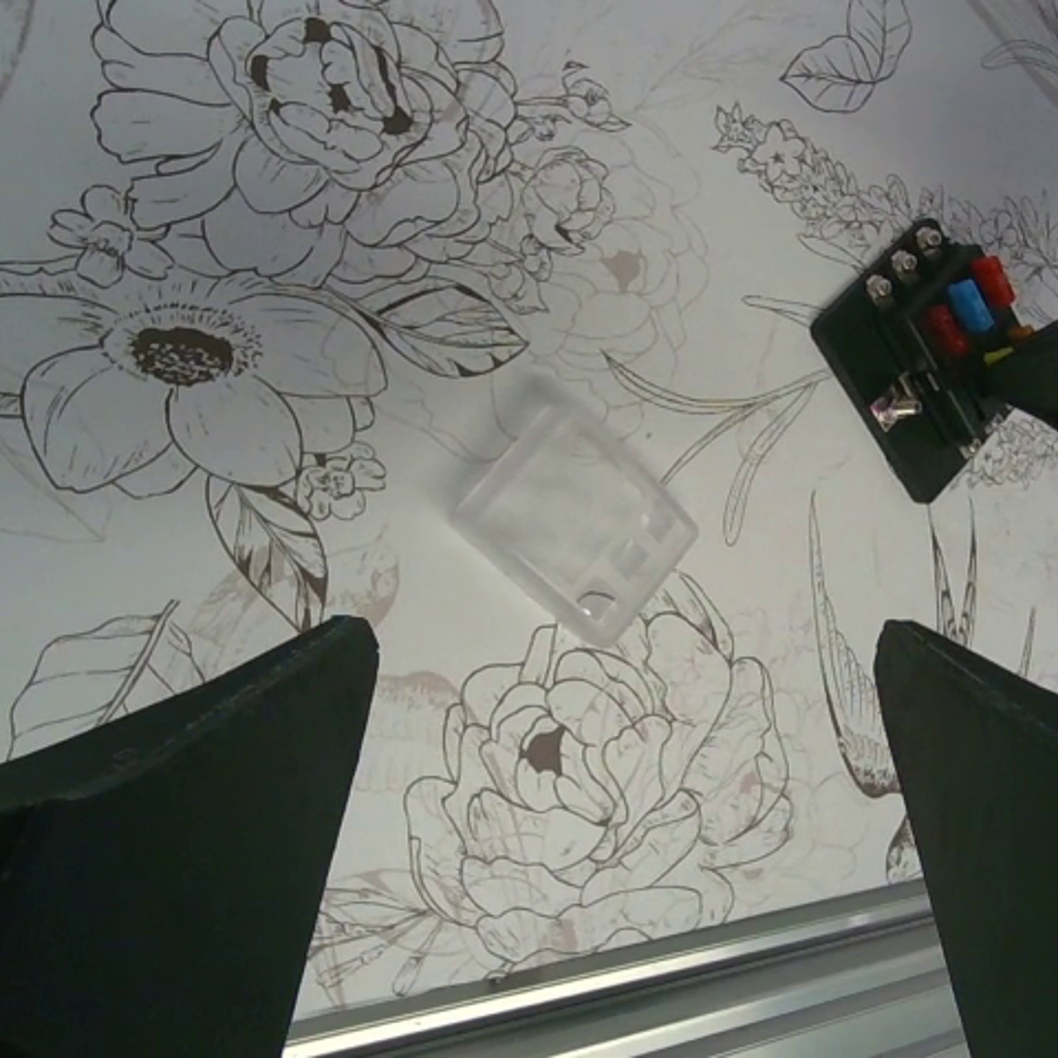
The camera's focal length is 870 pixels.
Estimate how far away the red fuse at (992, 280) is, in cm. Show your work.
Actual size: about 2.0 cm
Edge pixels: (982, 259), (1006, 308)
Size in the image = sqrt((1006 - 982)^2 + (308 - 259)^2) = 55 px
Depth = focal length * actual size / size in the image = 870 * 2.0 / 55 = 31.6 cm
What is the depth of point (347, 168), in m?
0.233
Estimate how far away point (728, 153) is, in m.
0.285
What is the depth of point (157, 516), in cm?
22.0
